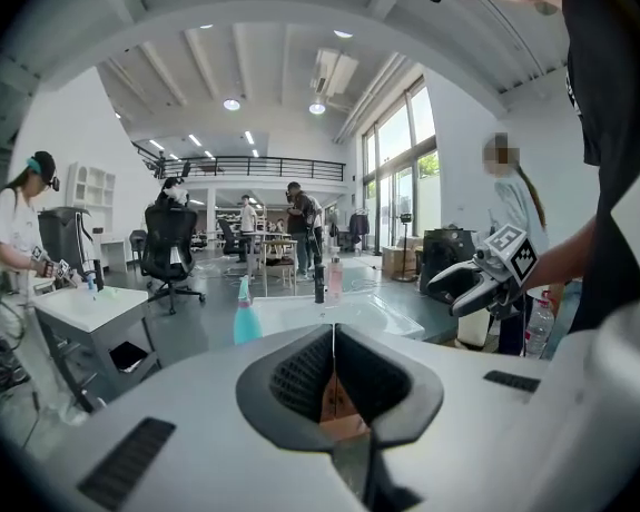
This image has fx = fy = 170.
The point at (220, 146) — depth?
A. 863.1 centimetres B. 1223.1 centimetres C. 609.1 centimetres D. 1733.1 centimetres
C
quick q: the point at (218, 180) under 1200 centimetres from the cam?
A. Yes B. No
A
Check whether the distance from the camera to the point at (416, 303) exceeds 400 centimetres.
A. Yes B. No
B
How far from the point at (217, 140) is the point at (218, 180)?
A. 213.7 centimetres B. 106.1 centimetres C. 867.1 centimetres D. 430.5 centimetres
A
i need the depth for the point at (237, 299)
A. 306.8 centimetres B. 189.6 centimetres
B
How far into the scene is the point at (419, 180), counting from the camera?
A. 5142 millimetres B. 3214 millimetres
B
